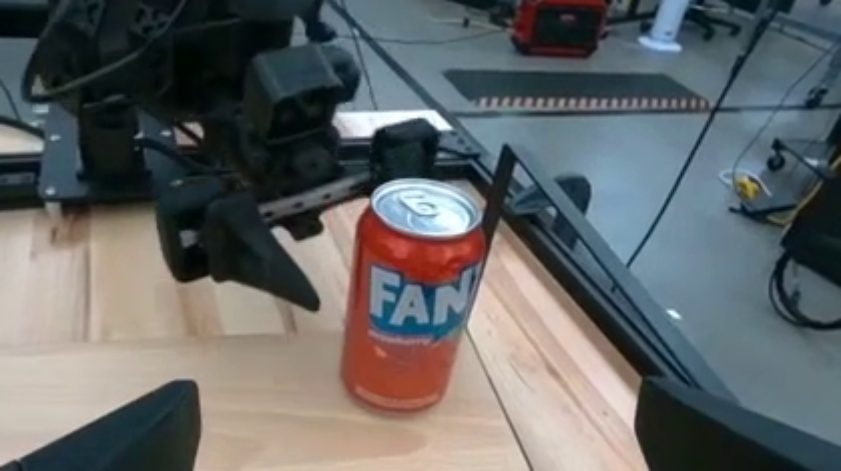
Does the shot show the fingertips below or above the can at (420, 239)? below
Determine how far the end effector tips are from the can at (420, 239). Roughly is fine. 195 millimeters
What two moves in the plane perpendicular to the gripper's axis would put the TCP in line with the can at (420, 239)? 14 millimeters right, 27 millimeters down
